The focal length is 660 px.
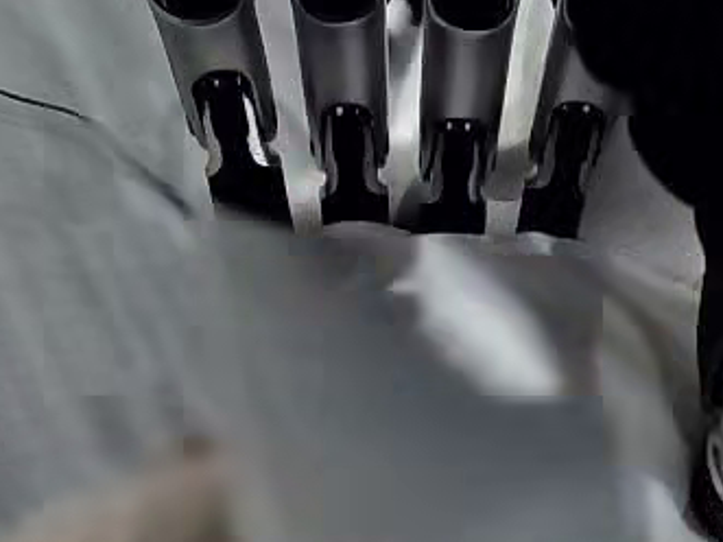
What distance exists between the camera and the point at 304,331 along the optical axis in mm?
88

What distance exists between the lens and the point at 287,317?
0.296ft

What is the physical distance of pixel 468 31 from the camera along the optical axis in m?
0.093

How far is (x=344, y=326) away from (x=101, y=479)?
6.5cm

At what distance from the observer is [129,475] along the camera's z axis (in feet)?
0.411

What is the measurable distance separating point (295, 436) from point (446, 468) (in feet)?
0.057

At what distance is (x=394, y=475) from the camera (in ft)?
0.245

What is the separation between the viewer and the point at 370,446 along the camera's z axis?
0.252ft

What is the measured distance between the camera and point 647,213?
0.357ft

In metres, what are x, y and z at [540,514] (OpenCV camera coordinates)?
(0.027, 0.037, 0.099)

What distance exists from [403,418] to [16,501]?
83mm

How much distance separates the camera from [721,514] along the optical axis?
0.092 metres

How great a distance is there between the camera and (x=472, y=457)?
76mm

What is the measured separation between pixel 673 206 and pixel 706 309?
0.039 m

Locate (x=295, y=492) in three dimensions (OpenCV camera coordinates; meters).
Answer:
(-0.007, 0.024, 0.075)

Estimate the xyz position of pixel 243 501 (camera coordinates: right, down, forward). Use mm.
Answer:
(-12, 25, 76)

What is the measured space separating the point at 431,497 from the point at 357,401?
14 mm
